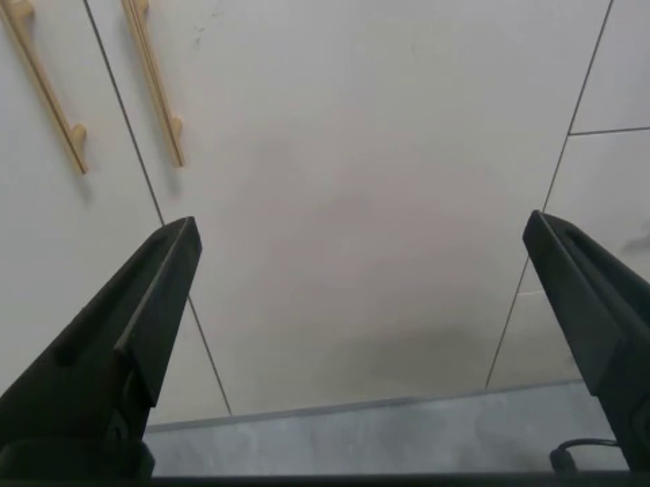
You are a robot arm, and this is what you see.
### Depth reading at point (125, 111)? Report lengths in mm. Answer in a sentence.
In camera coordinates, point (125, 111) has a depth of 321 millimetres.

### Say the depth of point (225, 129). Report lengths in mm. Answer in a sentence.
The z-distance from the camera to point (225, 129) is 340 millimetres.

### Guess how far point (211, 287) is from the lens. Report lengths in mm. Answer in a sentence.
Point (211, 287) has a depth from the camera of 457 millimetres.

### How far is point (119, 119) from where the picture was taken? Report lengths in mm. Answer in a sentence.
Point (119, 119) lies at roughly 324 millimetres from the camera.

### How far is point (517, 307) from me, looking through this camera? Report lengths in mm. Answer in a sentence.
Point (517, 307) lies at roughly 548 millimetres from the camera.

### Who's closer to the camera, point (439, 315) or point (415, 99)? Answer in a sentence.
Out of point (439, 315) and point (415, 99), closest to the camera is point (415, 99).

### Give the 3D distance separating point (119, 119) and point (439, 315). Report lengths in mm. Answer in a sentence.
Going straight from point (119, 119) to point (439, 315) covers 406 millimetres.

